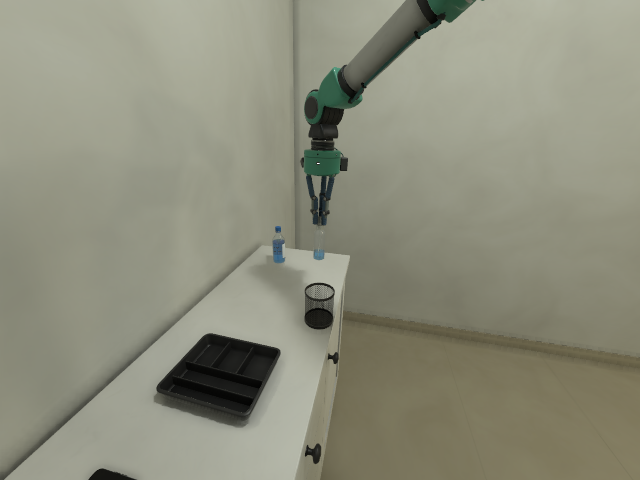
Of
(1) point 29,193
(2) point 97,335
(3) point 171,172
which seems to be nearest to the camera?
(1) point 29,193

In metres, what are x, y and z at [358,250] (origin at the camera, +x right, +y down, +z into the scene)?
(0.259, 0.071, 1.698)

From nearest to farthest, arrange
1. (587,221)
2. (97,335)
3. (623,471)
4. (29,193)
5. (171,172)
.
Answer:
(29,193) → (97,335) → (171,172) → (623,471) → (587,221)

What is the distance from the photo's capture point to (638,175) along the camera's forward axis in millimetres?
1238

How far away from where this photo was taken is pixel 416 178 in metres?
1.458

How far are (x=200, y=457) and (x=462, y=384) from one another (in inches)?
59.66

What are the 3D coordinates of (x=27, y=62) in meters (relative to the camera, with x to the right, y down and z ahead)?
(-0.416, -0.253, 0.359)

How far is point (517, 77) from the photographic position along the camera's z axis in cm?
120.1

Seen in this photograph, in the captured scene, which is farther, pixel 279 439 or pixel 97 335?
pixel 97 335

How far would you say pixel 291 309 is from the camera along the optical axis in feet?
2.486

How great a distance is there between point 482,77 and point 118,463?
1.795 metres

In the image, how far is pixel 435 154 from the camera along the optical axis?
1.392 m

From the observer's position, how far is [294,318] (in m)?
0.721

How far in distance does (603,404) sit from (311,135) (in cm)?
204.3

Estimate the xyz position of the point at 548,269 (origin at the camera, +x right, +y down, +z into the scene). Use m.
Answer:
(1.345, 0.174, 1.486)

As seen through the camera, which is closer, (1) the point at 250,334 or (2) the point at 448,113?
(1) the point at 250,334

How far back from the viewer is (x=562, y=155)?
4.178ft

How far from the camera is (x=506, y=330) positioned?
5.516ft

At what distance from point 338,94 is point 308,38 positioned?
1.070 meters

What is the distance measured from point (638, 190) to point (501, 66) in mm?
931

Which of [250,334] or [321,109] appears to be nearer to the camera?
[321,109]

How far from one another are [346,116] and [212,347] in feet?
4.313

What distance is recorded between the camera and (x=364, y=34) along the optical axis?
1265mm
